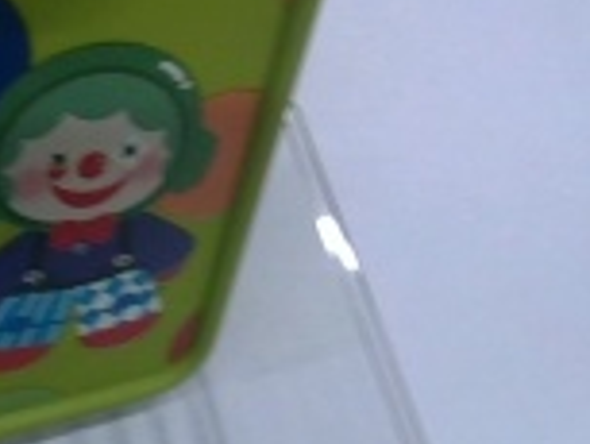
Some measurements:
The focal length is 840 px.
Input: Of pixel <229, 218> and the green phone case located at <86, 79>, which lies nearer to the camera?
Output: the green phone case located at <86, 79>
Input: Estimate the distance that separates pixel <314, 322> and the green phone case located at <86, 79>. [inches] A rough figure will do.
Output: 5 inches
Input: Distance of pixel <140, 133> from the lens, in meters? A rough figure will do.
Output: 0.14 meters
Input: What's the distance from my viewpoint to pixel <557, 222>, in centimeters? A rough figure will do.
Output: 30 centimeters
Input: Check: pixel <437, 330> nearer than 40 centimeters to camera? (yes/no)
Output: yes
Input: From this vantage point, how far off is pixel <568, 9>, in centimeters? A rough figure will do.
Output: 34 centimeters
